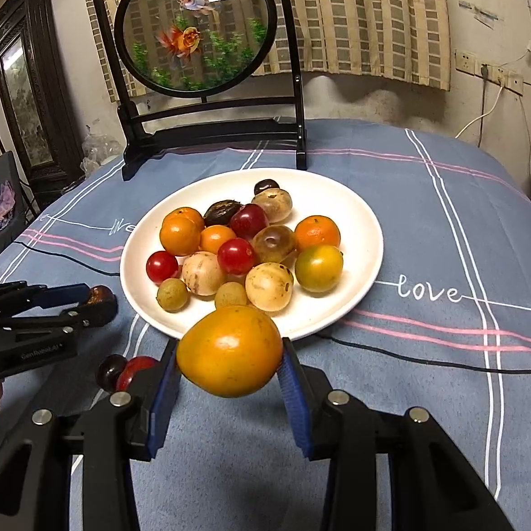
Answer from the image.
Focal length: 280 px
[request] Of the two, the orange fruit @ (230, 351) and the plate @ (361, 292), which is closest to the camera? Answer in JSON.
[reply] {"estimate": "orange fruit"}
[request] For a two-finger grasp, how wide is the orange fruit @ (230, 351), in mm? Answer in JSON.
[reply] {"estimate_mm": 37}
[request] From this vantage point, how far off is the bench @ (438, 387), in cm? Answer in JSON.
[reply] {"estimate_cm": 14.8}
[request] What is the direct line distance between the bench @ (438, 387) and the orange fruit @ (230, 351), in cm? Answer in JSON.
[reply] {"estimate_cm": 16.9}
